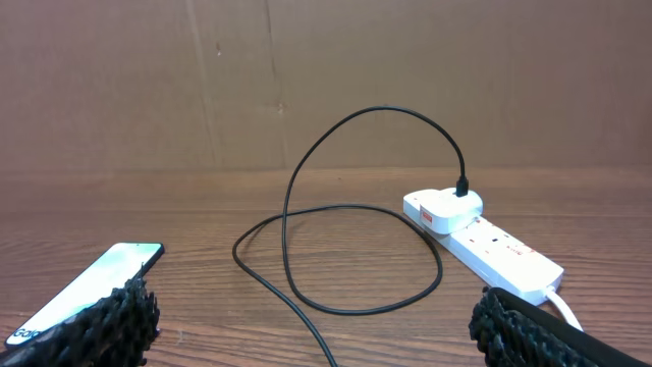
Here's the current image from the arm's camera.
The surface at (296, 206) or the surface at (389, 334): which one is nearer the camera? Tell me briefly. That would be the surface at (389, 334).
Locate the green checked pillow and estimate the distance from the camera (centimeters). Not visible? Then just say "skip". skip
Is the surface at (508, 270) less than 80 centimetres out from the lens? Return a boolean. true
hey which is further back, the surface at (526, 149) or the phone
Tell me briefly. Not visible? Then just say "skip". The surface at (526, 149) is the more distant one.
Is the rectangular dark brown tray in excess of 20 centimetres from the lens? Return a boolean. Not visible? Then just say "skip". skip
